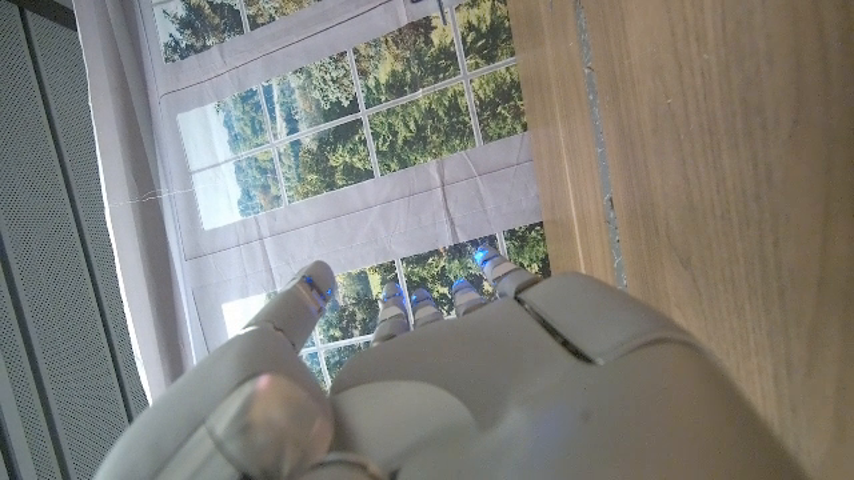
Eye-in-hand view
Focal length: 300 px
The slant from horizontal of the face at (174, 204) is 87°.
